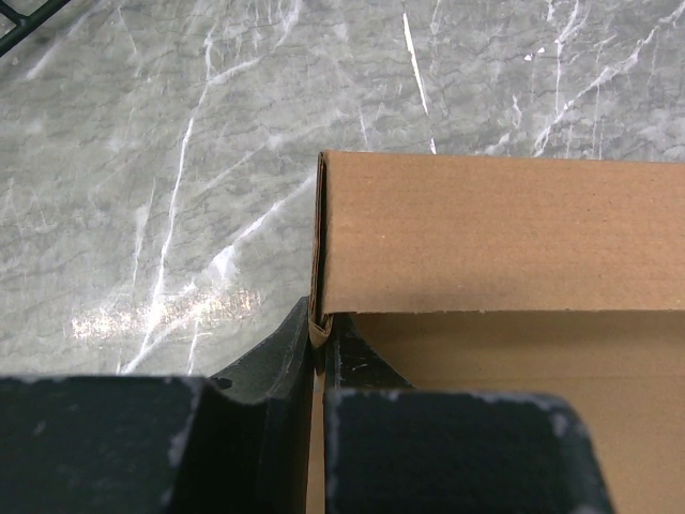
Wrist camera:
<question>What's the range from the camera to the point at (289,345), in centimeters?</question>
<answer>roughly 9.9 cm</answer>
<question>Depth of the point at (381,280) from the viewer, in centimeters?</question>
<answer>roughly 12.1 cm</answer>
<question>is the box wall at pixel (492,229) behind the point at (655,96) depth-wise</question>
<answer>no</answer>
